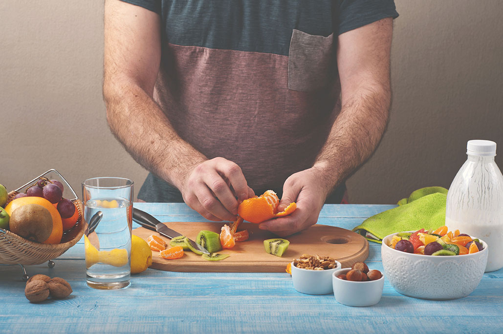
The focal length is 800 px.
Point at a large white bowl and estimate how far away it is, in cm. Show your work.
Pixel: (433, 272)
Endpoints: (383, 267), (481, 276)
Size in the image = sqrt((481 - 383)**2 + (276 - 267)**2) = 98 px
Real size ~ 13.5 cm
Distance from the camera = focal length * real size / size in the image = 800 * 13.5 / 98 = 110.2 cm
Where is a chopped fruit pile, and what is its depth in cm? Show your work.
Pixel: (436, 242)
Endpoints: (391, 241), (481, 245)
Size in the image = sqrt((481 - 391)**2 + (245 - 241)**2) = 90 px
Real size ~ 12.8 cm
Distance from the camera = focal length * real size / size in the image = 800 * 12.8 / 90 = 113.8 cm
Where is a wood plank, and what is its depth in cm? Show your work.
Pixel: (255, 249)
Endpoints: (153, 251), (368, 245)
Size in the image = sqrt((368 - 153)**2 + (251 - 245)**2) = 215 px
Real size ~ 34.7 cm
Distance from the camera = focal length * real size / size in the image = 800 * 34.7 / 215 = 129.1 cm
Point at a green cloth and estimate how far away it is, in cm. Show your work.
Pixel: (408, 215)
Endpoints: (354, 231), (446, 198)
Size in the image = sqrt((446 - 354)**2 + (231 - 198)**2) = 98 px
Real size ~ 17.2 cm
Distance from the camera = focal length * real size / size in the image = 800 * 17.2 / 98 = 140.4 cm
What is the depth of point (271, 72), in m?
1.824
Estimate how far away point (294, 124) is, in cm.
185.9
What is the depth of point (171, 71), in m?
1.858
